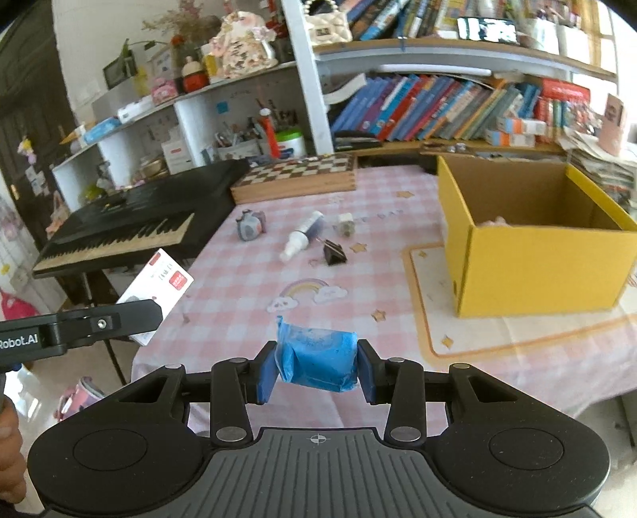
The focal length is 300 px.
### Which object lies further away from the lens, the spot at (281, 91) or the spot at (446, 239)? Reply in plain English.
The spot at (281, 91) is the farther one.

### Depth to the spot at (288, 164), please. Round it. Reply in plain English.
Roughly 69 centimetres from the viewpoint.

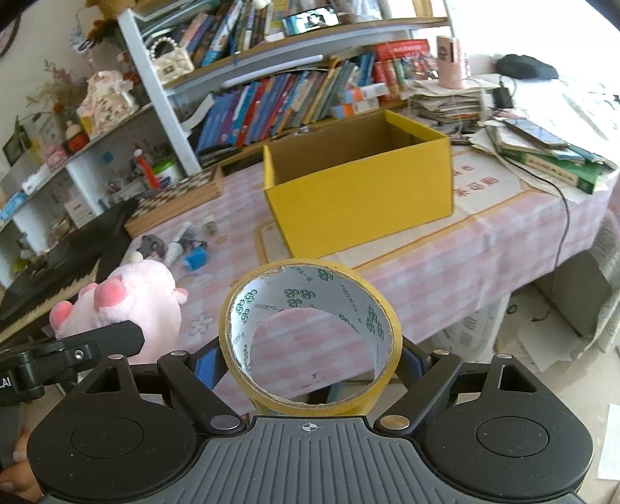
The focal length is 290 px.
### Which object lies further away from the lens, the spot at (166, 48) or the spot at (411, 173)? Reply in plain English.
The spot at (166, 48) is the farther one.

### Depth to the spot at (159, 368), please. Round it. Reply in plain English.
Roughly 8 centimetres from the viewpoint.

